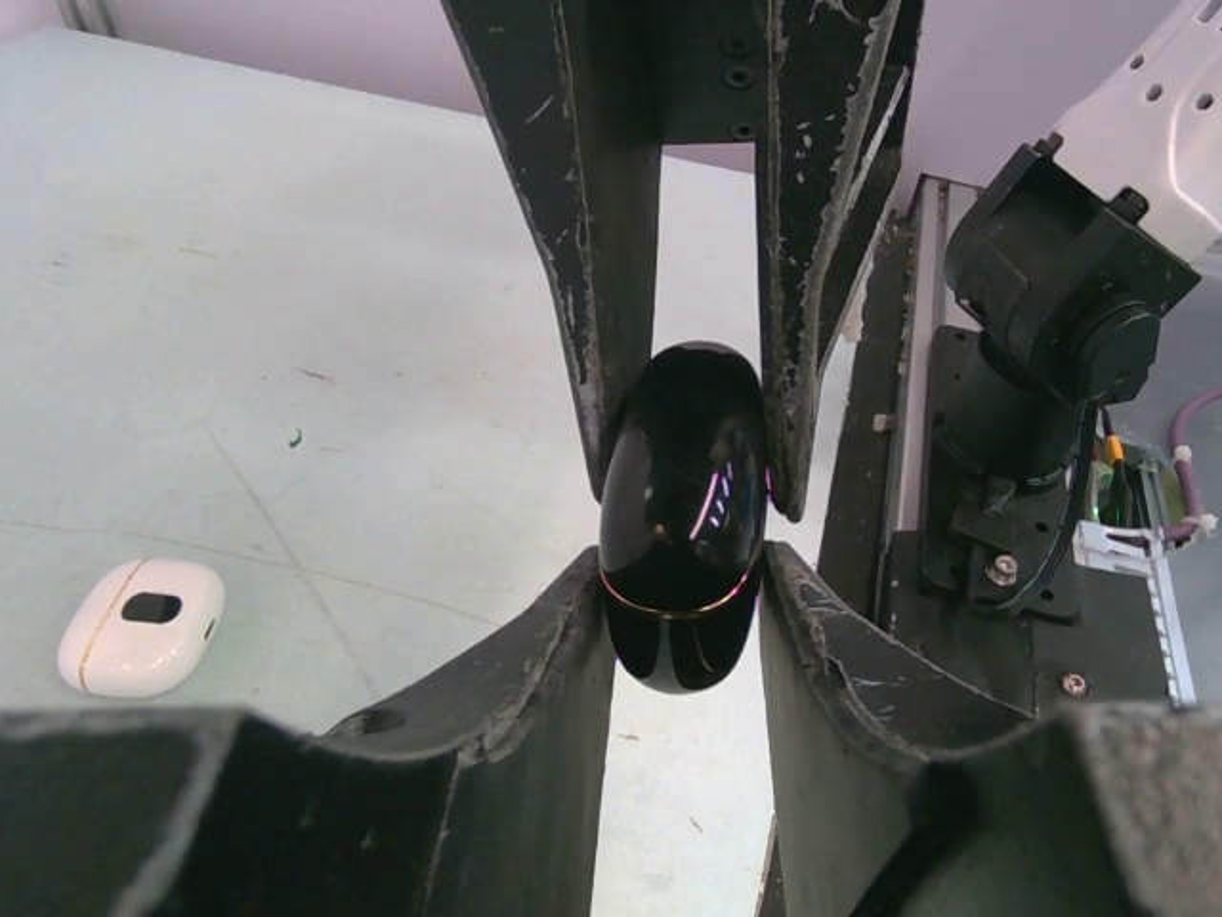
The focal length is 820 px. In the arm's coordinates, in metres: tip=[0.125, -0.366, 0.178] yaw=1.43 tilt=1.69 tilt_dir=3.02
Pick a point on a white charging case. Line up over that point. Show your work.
White charging case: pixel (144, 621)
Where the gripper would land: (679, 557)
Error right in the picture ~ -0.178 m
Error up in the picture ~ 0.073 m (measured in the arm's xy plane; from this camera angle, the point appears below the landing spot)
Picture right, in the arm's axes = (cos(yaw), sin(yaw)) = (cos(1.43), sin(1.43)) = (0.140, 0.990)
Picture up, in the arm's axes = (-sin(yaw), cos(yaw)) = (-0.990, 0.140)
Move = error right * picture right + error up * picture up = -0.178 * (0.140, 0.990) + 0.073 * (-0.990, 0.140) = (-0.097, -0.166) m
Goal = tip + move = (0.125, -0.366) + (-0.097, -0.166) = (0.028, -0.532) m
Distance to move = sqrt((-0.097)**2 + (-0.166)**2) = 0.192 m
Already lined up (within 0.02 m)? 0.192 >= 0.02, so no
